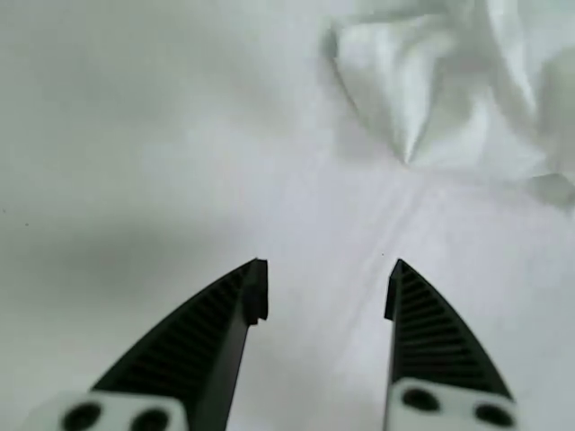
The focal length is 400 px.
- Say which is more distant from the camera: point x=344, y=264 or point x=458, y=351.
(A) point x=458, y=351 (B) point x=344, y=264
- (B) point x=344, y=264
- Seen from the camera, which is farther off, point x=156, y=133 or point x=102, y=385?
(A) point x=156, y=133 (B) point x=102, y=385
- (A) point x=156, y=133
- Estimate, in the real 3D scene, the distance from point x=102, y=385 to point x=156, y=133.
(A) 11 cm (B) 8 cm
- (A) 11 cm
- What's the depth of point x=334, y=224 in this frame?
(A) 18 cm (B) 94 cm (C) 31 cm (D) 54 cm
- (A) 18 cm
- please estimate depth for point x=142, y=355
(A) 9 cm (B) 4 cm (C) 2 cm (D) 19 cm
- (A) 9 cm
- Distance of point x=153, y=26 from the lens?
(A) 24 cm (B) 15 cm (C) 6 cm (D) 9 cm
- (B) 15 cm
